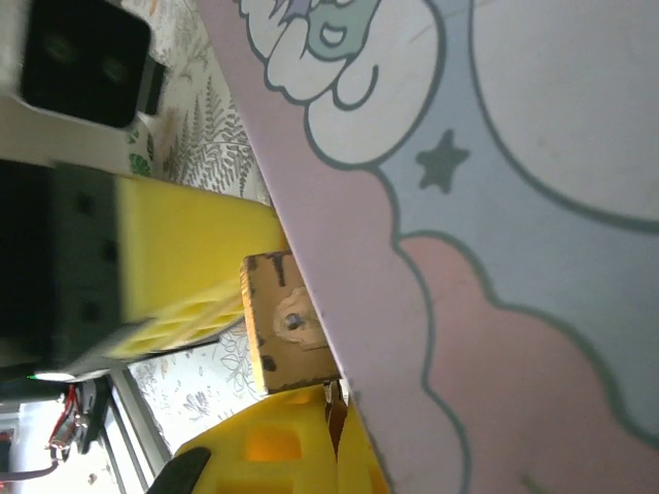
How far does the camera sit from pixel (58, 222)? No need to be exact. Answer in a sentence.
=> The distance from the camera to pixel (58, 222) is 10 cm.
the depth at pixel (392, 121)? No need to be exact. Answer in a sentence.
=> Along the camera's viewing axis, pixel (392, 121) is 6 cm out.
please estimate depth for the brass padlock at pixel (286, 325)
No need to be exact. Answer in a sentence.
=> The photo places the brass padlock at pixel (286, 325) at a depth of 8 cm.
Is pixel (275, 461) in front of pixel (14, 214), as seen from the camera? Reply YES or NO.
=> YES.
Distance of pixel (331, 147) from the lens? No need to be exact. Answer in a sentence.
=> From the lens, pixel (331, 147) is about 7 cm away.
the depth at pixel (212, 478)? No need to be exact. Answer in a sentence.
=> Measured from the camera, pixel (212, 478) is 6 cm away.
